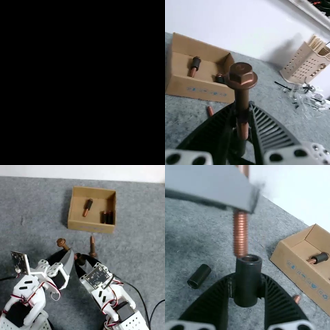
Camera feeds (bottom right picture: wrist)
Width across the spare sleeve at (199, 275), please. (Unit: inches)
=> 0.7
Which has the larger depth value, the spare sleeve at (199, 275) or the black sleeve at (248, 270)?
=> spare sleeve
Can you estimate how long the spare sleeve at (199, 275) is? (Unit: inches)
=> 1.5
